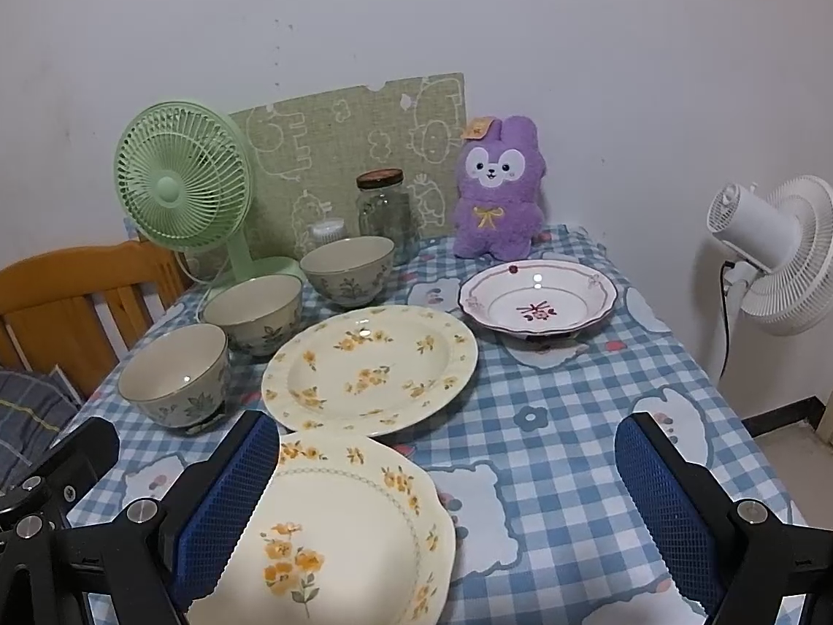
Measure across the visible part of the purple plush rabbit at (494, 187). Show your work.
True size ≈ 12.0 cm
Opposite edges: (458, 186), (538, 189)
Size in pixels = sqrt((538 - 458)^2 + (189 - 186)^2) = 80 px
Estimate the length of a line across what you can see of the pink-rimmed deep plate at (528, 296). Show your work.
True size ≈ 17.3 cm
Opposite edges: (460, 301), (616, 295)
Size in pixels = sqrt((616 - 460)^2 + (301 - 295)^2) = 156 px
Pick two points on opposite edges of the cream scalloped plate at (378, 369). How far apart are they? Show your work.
True size ≈ 20.2 cm
Opposite edges: (262, 393), (477, 350)
Size in pixels = sqrt((477 - 262)^2 + (393 - 350)^2) = 219 px
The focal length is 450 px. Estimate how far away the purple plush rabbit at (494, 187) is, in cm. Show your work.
Distance = focal length * true size / size in pixels = 450 * 12.0 / 80 = 67.5 cm
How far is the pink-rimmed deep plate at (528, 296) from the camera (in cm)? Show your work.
Distance = focal length * true size / size in pixels = 450 * 17.3 / 156 = 49.9 cm
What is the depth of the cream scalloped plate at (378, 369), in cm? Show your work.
Distance = focal length * true size / size in pixels = 450 * 20.2 / 219 = 41.5 cm
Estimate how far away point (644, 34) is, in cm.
62.4
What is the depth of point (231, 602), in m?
0.214
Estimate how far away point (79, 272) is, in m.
0.728
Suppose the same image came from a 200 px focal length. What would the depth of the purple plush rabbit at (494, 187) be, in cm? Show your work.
Distance = focal length * true size / size in pixels = 200 * 12.0 / 80 = 30.0 cm
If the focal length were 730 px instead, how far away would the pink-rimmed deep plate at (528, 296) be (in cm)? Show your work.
Distance = focal length * true size / size in pixels = 730 * 17.3 / 156 = 81.0 cm
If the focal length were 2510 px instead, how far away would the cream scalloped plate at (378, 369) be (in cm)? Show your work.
Distance = focal length * true size / size in pixels = 2510 * 20.2 / 219 = 231.5 cm
